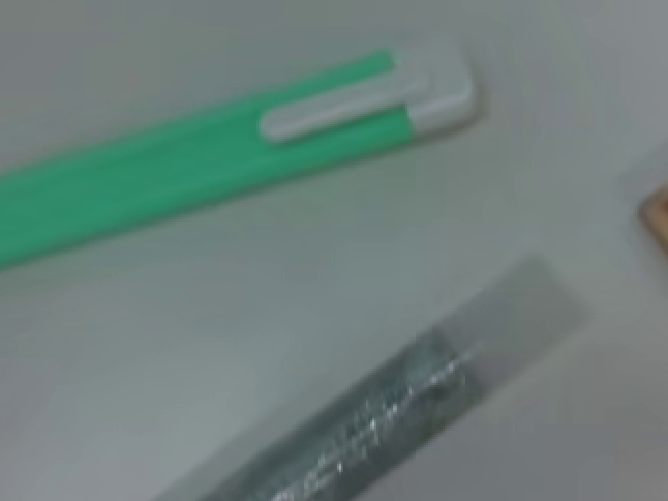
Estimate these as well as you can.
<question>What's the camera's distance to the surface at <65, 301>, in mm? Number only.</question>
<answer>227</answer>
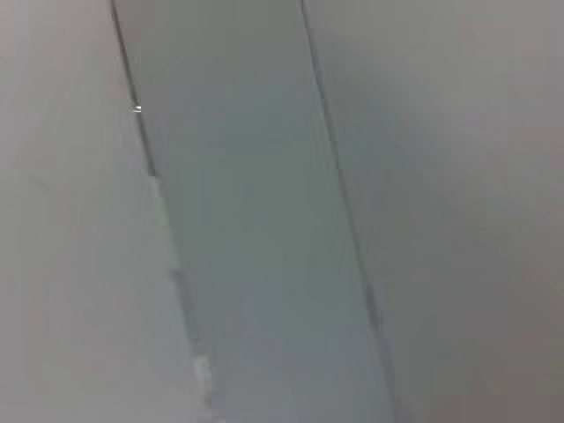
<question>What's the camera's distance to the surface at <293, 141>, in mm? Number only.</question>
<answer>608</answer>
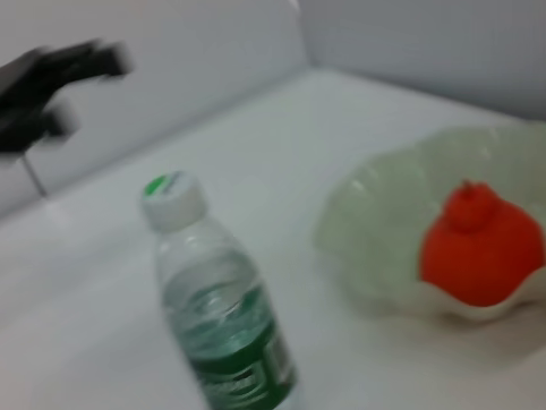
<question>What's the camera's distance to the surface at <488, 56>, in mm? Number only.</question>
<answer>687</answer>
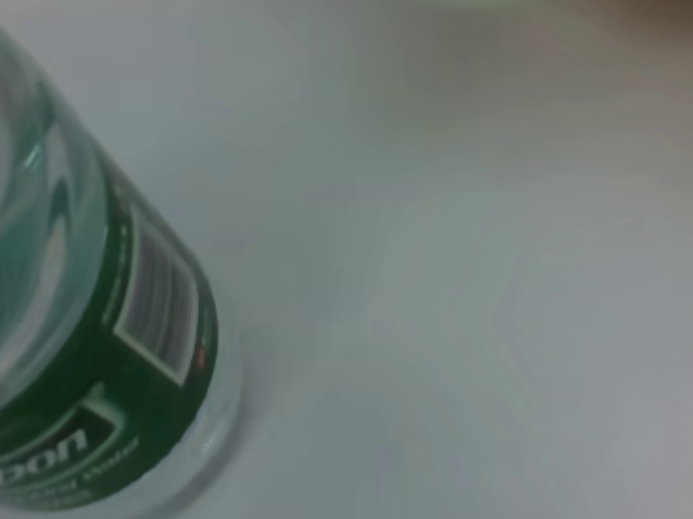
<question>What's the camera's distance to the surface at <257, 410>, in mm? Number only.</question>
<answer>225</answer>
